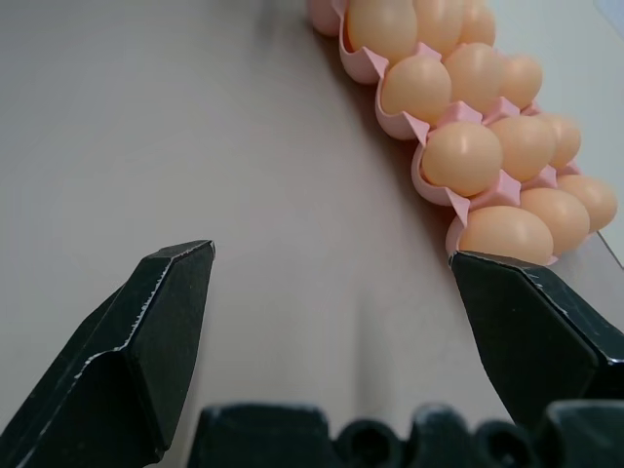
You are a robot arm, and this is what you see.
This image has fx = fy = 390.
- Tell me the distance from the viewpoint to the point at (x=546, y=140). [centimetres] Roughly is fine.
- Approximately 22cm.
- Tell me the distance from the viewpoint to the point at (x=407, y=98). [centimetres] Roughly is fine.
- Approximately 21cm.
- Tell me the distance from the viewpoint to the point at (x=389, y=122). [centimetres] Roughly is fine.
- Approximately 22cm.
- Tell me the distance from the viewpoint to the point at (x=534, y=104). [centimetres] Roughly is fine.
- Approximately 27cm.
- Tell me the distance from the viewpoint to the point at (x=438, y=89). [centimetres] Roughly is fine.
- Approximately 20cm.
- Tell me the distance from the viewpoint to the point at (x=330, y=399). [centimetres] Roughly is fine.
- Approximately 15cm.
